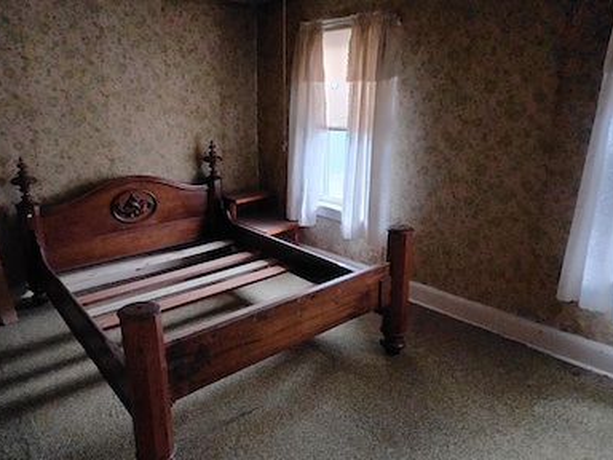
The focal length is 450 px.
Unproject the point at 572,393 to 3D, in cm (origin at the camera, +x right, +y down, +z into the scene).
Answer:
(114, 71, 210)

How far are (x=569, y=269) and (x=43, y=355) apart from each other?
259 cm

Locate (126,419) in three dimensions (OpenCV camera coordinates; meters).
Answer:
(-0.75, 0.78, 1.82)

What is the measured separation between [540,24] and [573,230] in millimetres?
960

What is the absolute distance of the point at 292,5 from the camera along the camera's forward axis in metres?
3.26

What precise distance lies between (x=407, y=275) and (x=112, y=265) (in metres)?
1.77

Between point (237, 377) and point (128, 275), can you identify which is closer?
point (237, 377)

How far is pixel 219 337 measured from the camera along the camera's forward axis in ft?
5.35

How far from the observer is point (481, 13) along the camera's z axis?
2406 mm

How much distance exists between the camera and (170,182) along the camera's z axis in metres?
3.08

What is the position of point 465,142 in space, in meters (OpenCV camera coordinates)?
(0.86, -0.48, 2.60)

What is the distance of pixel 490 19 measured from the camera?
2.38 metres

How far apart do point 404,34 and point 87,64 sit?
1.95 m

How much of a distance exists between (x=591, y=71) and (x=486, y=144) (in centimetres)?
55

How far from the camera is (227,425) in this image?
1815 mm

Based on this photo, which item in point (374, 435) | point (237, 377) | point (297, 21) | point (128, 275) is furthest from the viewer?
point (297, 21)

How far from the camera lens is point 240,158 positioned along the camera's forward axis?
3.68m

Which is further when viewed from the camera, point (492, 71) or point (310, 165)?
point (310, 165)

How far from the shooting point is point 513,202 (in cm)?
246

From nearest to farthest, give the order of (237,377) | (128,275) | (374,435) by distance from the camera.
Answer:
(374,435) < (237,377) < (128,275)

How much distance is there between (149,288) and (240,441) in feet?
3.37

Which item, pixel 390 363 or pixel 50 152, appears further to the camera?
pixel 50 152

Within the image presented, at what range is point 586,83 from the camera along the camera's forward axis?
6.97ft
